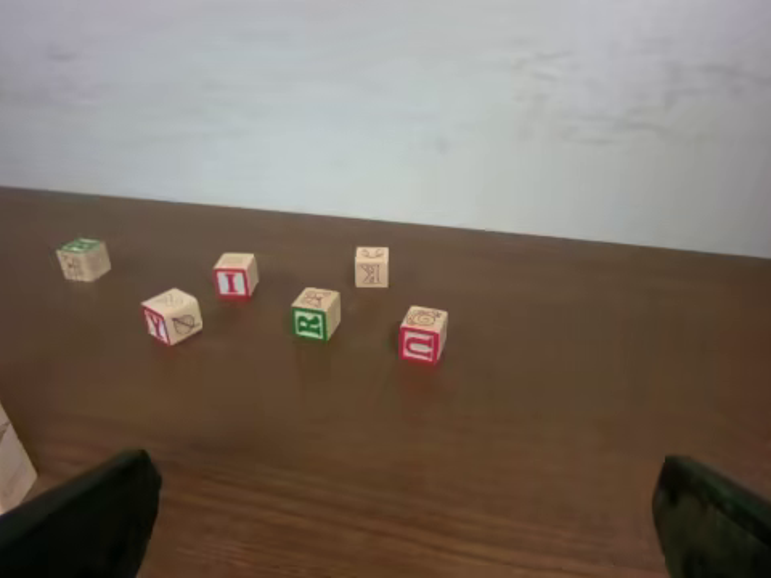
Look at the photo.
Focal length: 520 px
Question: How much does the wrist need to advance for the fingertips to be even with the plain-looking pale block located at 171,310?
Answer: 0.282 m.

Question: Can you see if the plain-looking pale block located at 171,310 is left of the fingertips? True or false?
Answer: True.

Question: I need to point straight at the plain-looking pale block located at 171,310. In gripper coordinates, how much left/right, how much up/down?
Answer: Left 0.180 m; down 0.110 m.

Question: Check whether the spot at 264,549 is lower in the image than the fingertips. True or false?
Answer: True.

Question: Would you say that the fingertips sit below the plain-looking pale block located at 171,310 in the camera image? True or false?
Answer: True.

